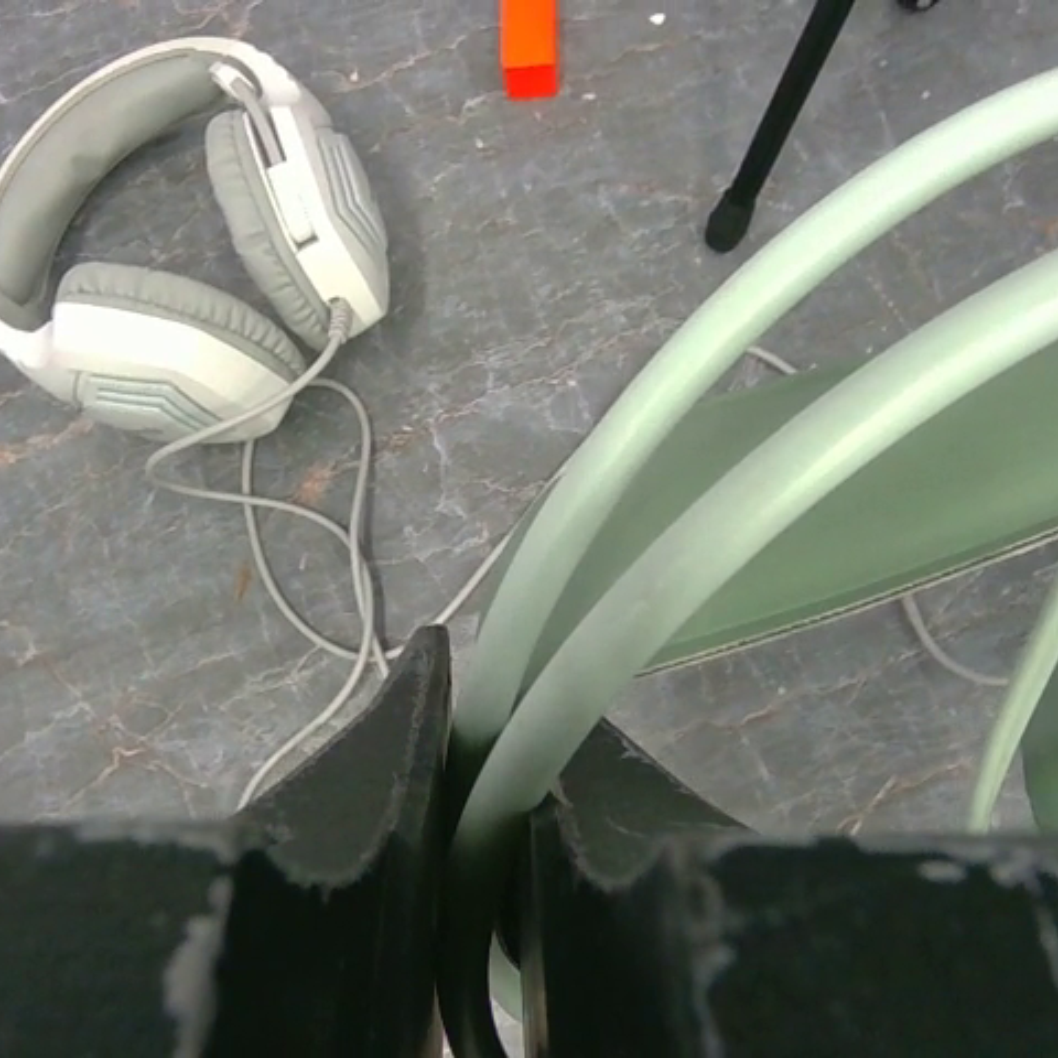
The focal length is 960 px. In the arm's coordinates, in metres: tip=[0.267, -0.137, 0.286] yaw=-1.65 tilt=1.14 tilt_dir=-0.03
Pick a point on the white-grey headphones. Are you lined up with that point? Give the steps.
White-grey headphones: at (146, 347)
Spot straight below the gripper: (554, 735)
Gap right in the image: about -0.151 m
Gap up in the image: about 0.145 m
Image right, in the arm's axes = (cos(yaw), sin(yaw)) = (cos(-1.65), sin(-1.65)) = (-0.079, -0.997)
Image up, in the arm's axes = (-sin(yaw), cos(yaw)) = (0.997, -0.079)
Move = gap right * image right + gap up * image up = -0.151 * (-0.079, -0.997) + 0.145 * (0.997, -0.079) = (0.156, 0.139) m
New position = tip + move = (0.267, -0.137) + (0.156, 0.139) = (0.423, 0.002) m
Distance to move = sqrt(0.156^2 + 0.139^2) = 0.209 m
Lined up (within 0.02 m)? 0.209 >= 0.02, so no
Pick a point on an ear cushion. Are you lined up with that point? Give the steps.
Ear cushion: at (263, 247)
Spot straight below the gripper: (554, 735)
Gap right in the image: about -0.106 m
Gap up in the image: about 0.184 m
Image right, in the arm's axes = (cos(yaw), sin(yaw)) = (cos(-1.65), sin(-1.65)) = (-0.079, -0.997)
Image up, in the arm's axes = (-sin(yaw), cos(yaw)) = (0.997, -0.079)
Move = gap right * image right + gap up * image up = -0.106 * (-0.079, -0.997) + 0.184 * (0.997, -0.079) = (0.192, 0.091) m
New position = tip + move = (0.267, -0.137) + (0.192, 0.091) = (0.459, -0.046) m
Distance to move = sqrt(0.192^2 + 0.091^2) = 0.212 m
Lined up (within 0.02 m)? 0.212 >= 0.02, so no
